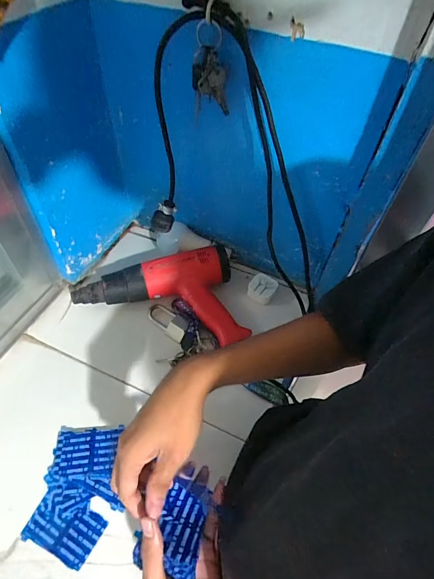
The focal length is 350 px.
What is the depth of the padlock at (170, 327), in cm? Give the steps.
Endpoints: (151, 306), (184, 336)
Real span ≈ 7.6 cm
Span in pixels = √((184 - 151)² + (336 - 306)²) = 45 px
Depth = focal length × real span / span in pixels = 350 × 7.6 / 45 = 59.1 cm
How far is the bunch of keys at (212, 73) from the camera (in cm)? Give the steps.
Endpoints: (204, 18), (227, 115)
Real span ≈ 12.1 cm
Span in pixels = √((227 - 204)² + (115 - 18)²) = 100 px
Depth = focal length × real span / span in pixels = 350 × 12.1 / 100 = 42.4 cm
